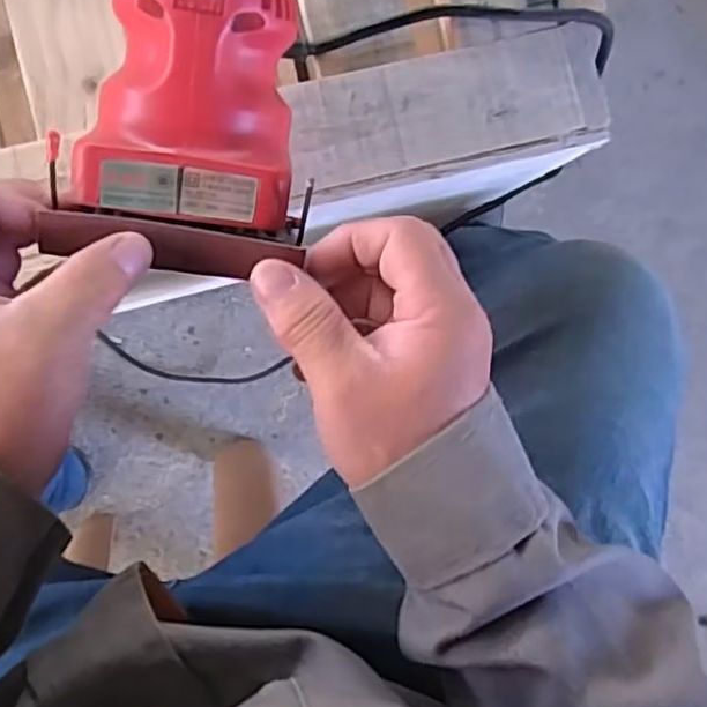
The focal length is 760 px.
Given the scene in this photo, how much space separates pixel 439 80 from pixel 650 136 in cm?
73.0

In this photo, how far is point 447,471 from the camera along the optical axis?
290 mm

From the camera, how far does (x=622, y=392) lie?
474mm

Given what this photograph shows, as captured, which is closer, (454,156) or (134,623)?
(134,623)

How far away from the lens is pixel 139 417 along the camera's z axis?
958mm

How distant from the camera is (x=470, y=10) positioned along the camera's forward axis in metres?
0.431

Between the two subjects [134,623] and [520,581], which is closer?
[520,581]

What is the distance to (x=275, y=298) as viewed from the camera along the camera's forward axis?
1.006ft

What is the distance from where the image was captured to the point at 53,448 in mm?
301

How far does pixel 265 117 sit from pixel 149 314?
0.638 m

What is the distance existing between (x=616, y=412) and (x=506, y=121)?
0.610ft

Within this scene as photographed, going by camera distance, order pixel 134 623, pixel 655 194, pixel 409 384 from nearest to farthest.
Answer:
pixel 409 384 < pixel 134 623 < pixel 655 194

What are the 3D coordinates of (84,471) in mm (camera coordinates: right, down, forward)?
(-323, 142, 909)

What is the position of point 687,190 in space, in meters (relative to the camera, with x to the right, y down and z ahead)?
(0.454, -0.223, 1.052)

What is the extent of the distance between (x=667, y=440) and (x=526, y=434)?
0.098 m

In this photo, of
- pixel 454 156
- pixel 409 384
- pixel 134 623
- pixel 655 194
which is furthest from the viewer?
pixel 655 194

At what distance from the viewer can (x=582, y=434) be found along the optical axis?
1.528 ft

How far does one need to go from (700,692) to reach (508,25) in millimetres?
344

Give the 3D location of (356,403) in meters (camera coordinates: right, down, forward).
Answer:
(0.001, 0.019, 0.292)

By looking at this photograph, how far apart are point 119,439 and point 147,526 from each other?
115mm

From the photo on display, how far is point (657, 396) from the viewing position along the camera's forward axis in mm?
491

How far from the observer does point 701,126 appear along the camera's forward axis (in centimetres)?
105.2
